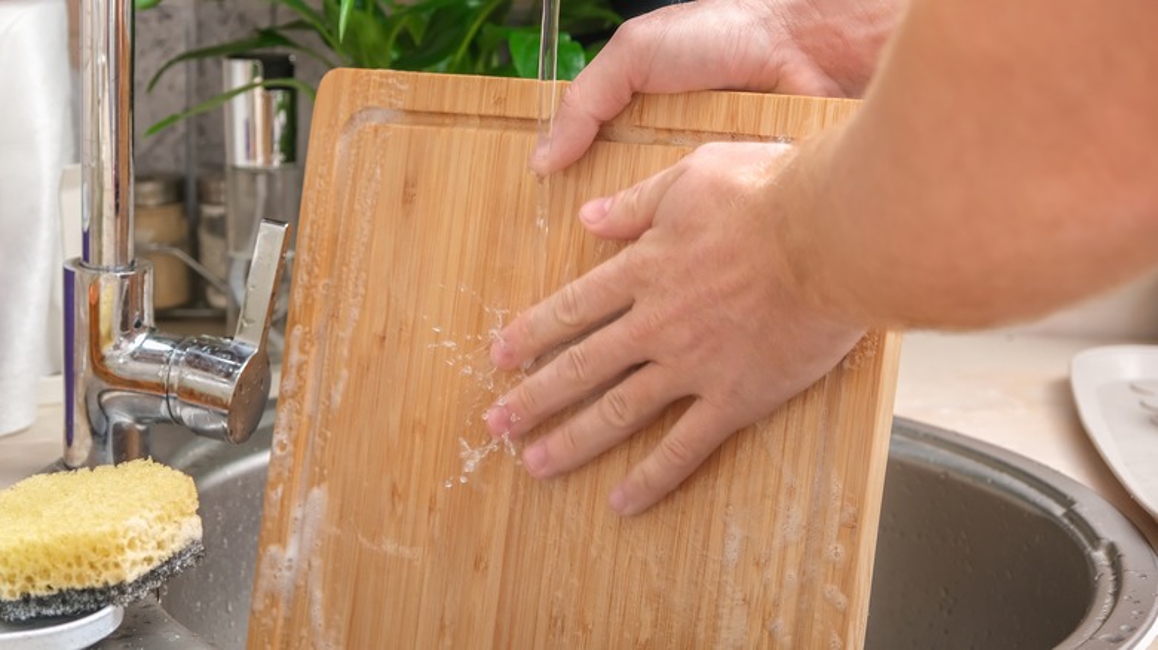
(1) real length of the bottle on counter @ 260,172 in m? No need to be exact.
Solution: roughly 0.2 m
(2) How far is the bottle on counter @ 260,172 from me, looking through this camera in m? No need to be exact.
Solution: roughly 1.2 m
